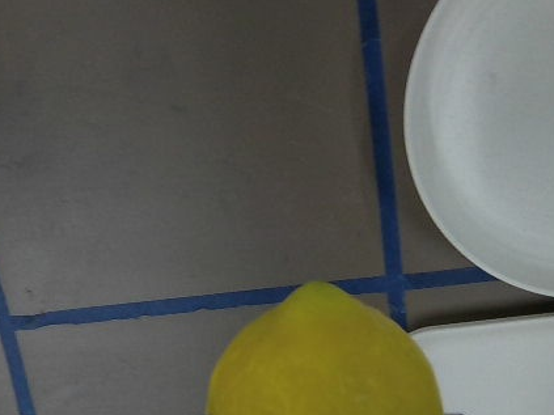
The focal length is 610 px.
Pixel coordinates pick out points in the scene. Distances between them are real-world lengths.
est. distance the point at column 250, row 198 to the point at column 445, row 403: 17.3 cm
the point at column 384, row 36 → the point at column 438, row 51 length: 3.0 cm
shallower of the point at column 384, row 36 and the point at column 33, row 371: The point at column 384, row 36
